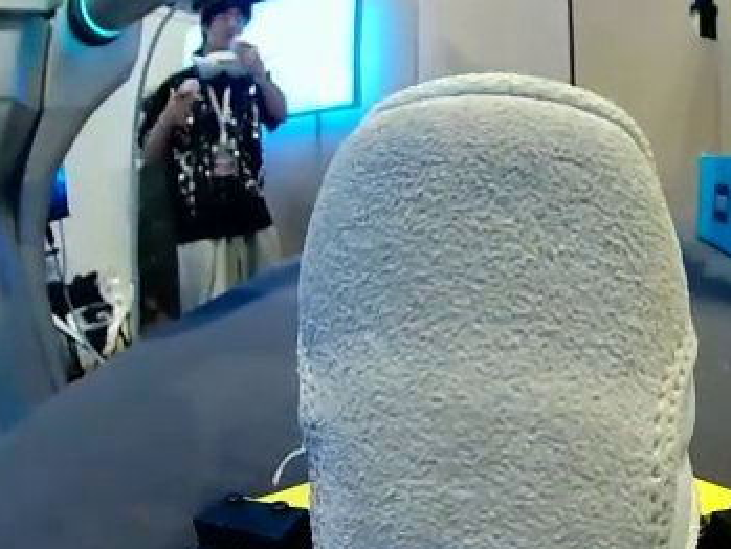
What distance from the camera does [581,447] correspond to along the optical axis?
52 millimetres

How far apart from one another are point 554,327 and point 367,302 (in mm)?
29

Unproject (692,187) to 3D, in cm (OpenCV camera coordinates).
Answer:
(130.6, -40.2, 142.8)

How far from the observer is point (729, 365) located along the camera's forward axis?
7.64 inches

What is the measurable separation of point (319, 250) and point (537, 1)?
1.823m

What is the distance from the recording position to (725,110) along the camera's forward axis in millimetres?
1325

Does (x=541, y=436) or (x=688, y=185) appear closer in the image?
(x=541, y=436)

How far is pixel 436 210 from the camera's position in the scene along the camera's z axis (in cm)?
6.6

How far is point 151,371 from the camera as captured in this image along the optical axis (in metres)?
0.316

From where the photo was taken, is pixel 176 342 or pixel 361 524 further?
pixel 176 342

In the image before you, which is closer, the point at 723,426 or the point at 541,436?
the point at 541,436

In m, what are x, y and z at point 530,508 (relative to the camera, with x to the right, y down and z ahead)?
(0.021, 0.032, 0.051)

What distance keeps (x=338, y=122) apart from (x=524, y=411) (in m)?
2.120

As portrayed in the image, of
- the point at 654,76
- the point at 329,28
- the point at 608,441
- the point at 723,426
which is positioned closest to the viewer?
the point at 608,441

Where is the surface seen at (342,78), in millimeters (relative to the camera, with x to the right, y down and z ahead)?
(-162, -908, 1944)

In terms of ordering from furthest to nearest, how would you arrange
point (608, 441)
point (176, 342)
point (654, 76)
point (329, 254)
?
point (654, 76)
point (176, 342)
point (329, 254)
point (608, 441)

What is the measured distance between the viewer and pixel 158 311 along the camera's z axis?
2851 millimetres

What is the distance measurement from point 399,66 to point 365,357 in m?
2.132

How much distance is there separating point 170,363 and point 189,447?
0.135 meters

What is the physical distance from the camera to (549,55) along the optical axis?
1428mm

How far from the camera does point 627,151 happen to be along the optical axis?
0.203 feet

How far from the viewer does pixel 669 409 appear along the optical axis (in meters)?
0.052

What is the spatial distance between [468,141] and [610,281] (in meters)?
0.031
